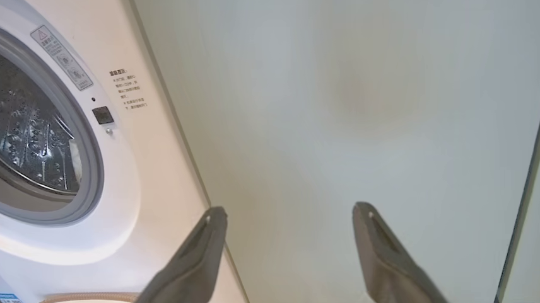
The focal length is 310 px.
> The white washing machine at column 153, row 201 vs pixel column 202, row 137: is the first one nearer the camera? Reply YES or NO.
NO
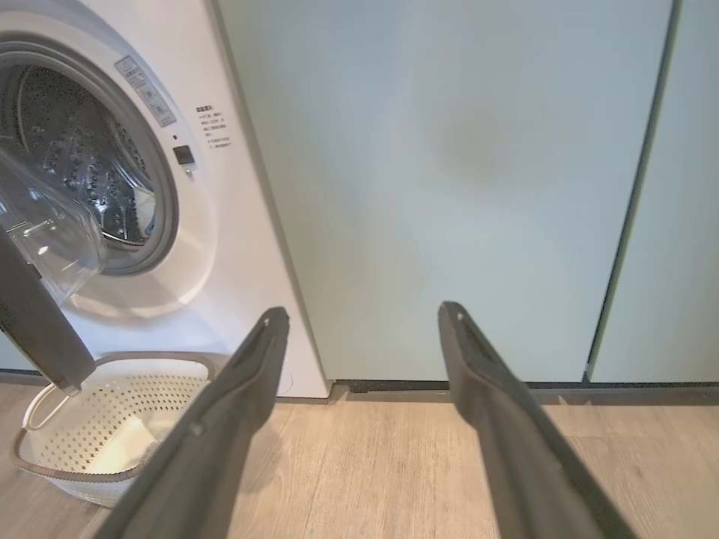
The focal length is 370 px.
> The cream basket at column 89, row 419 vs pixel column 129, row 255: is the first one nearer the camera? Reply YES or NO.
NO
